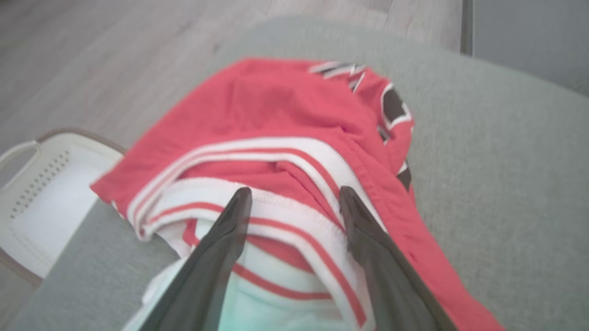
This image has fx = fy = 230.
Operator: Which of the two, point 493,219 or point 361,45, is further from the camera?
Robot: point 361,45
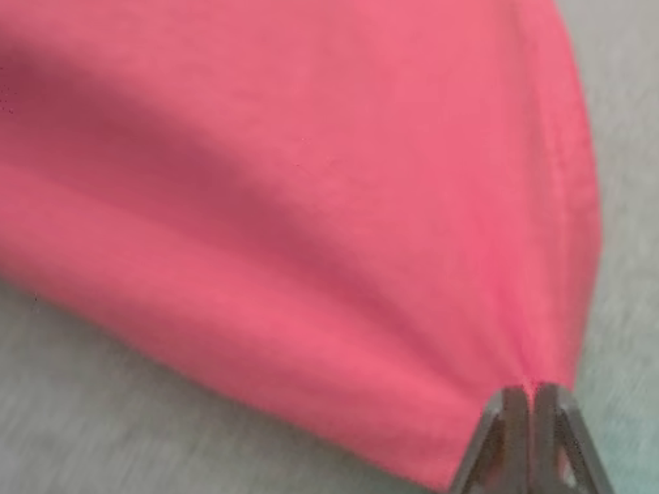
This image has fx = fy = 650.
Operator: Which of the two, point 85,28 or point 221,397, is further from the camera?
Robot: point 85,28
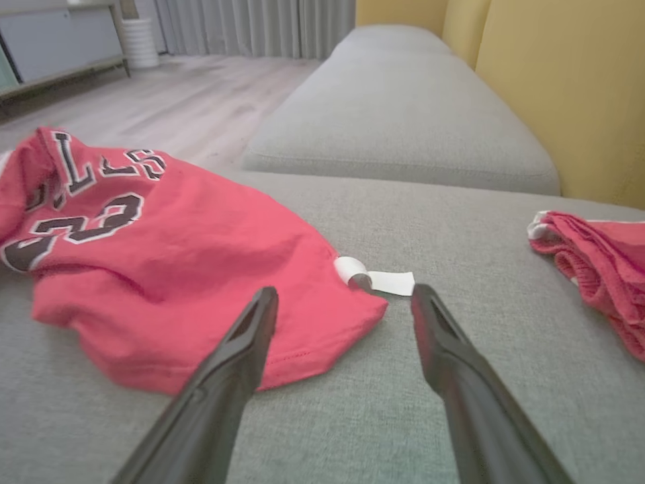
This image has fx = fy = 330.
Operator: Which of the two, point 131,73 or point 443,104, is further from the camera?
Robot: point 131,73
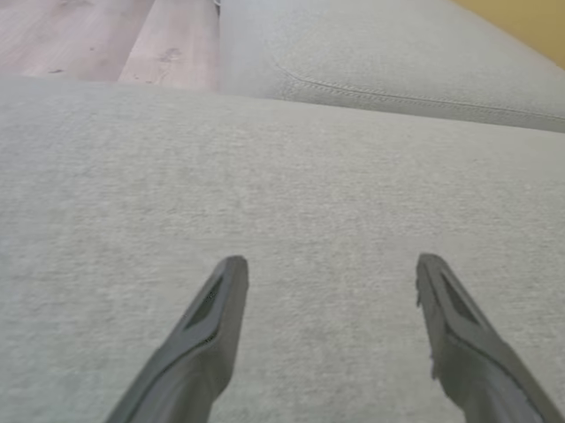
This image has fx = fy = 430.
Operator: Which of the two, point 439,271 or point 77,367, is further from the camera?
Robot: point 77,367
